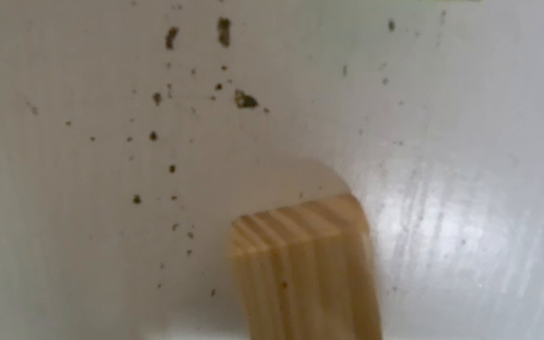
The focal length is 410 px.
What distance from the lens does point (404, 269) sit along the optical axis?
0.329ft

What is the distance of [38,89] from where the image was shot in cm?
8.2

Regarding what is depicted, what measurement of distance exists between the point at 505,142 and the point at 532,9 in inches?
1.01

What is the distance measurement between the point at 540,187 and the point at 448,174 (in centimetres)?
2.2

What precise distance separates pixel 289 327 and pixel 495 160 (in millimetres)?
56

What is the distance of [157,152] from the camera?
8.7cm

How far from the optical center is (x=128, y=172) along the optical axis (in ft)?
0.29

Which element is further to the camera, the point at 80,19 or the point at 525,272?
the point at 525,272

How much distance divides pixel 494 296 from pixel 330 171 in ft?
0.18

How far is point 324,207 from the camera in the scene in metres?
0.09

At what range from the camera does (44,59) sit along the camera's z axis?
0.262 feet

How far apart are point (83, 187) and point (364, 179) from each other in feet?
0.20

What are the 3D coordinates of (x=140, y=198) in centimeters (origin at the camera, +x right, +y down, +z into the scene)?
(-2.9, 0.5, 9.1)

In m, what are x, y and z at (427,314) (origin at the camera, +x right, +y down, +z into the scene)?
(0.039, 0.034, 0.106)

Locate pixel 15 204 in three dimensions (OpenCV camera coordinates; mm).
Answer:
(-56, 7, 91)

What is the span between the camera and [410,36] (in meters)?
0.08

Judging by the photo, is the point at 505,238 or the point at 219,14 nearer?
the point at 219,14

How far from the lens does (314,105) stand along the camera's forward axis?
0.08 m

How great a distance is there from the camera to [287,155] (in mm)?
88

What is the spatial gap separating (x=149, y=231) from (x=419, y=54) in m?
0.07
